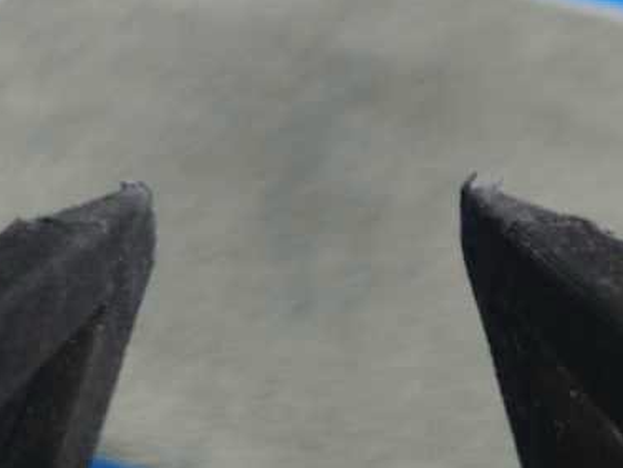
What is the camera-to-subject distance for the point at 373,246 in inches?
15.62

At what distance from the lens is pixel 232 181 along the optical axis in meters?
0.41

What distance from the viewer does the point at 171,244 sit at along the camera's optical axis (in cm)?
39.7

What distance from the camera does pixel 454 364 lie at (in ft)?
1.23

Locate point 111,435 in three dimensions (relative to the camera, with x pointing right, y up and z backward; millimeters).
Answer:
(-68, -68, -361)

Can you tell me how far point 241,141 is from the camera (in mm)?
419

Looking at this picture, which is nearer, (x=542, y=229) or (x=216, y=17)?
(x=542, y=229)

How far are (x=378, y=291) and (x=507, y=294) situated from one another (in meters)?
0.26

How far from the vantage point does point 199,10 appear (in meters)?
0.45

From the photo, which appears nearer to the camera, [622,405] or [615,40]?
[622,405]

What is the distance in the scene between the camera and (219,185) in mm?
410

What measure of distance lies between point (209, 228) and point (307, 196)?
0.130ft

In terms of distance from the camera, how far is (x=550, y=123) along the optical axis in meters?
0.42

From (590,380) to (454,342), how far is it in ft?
0.92

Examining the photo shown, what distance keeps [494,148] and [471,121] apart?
16 mm

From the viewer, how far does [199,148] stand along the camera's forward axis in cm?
41.8

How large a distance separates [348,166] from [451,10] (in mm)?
92

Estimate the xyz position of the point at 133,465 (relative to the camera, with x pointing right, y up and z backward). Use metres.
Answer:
(-0.060, -0.077, -0.357)

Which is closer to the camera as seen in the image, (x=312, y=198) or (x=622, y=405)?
(x=622, y=405)

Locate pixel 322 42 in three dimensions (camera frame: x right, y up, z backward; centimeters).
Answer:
(0.5, 8.1, -44.4)

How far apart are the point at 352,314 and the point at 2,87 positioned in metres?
0.17
